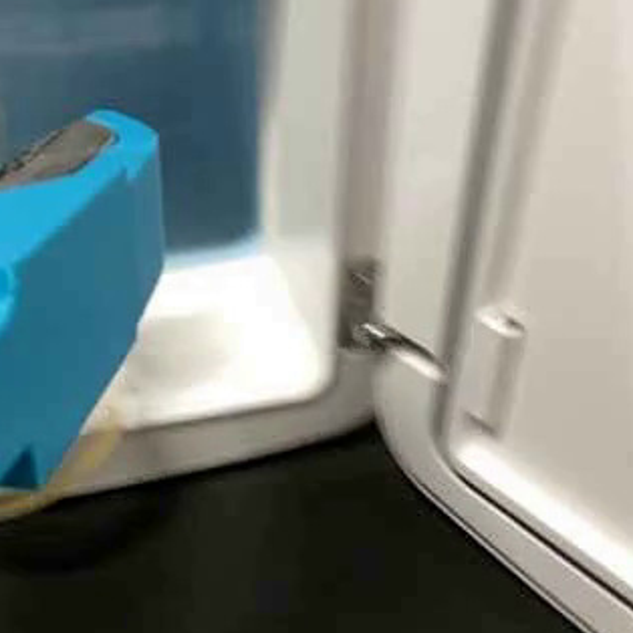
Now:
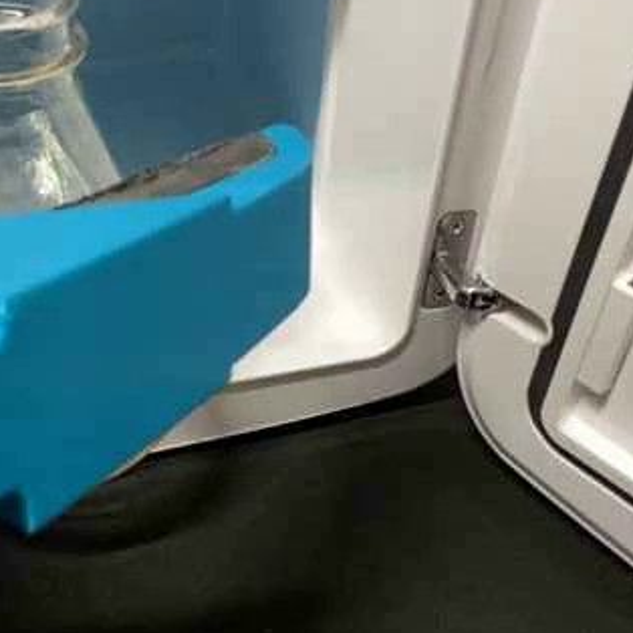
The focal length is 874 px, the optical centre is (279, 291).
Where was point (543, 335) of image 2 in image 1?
[438, 372]
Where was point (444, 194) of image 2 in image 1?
[349, 241]
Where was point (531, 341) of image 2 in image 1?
[430, 379]
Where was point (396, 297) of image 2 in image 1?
[318, 339]
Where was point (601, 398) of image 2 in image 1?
[493, 431]
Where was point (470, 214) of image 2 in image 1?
[377, 265]
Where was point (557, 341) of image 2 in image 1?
[449, 377]
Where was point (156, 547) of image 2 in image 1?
[90, 576]
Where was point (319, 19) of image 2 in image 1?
[258, 90]
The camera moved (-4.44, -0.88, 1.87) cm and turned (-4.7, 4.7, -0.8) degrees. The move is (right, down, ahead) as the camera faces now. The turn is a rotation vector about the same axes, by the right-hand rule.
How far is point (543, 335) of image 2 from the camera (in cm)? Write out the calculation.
Same point in image 1: (438, 372)
Lens distortion: small
Corrected for the turn = (438, 372) rotated by (4.7, -4.7, 0.8) degrees = (364, 301)
Disparity in x = 364 − 543 = -179 px
Pixels from centre = 364 − 279 = 85 px
Depth = (focal length × move right − pixels from centre × move ahead) ÷ disparity = (874 × (-4.44) − 85 × 1.87) ÷ (-179) = (-3880.56 − 158.95) ÷ (-179) = -4039.51 ÷ (-179) = 22.6 cm
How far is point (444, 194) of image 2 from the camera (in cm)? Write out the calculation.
Same point in image 1: (349, 241)
Lens distortion: small
Corrected for the turn = (349, 241) rotated by (4.7, -4.7, 0.8) degrees = (279, 169)
Disparity in x = 279 − 444 = -165 px
Pixels from centre = 279 − 279 = 0 px
Depth = (focal length × move right − pixels from centre × move ahead) ÷ disparity = (874 × (-4.44) − 0 × 1.87) ÷ (-165) = (-3880.56 − 0) ÷ (-165) = -3880.56 ÷ (-165) = 23.5 cm
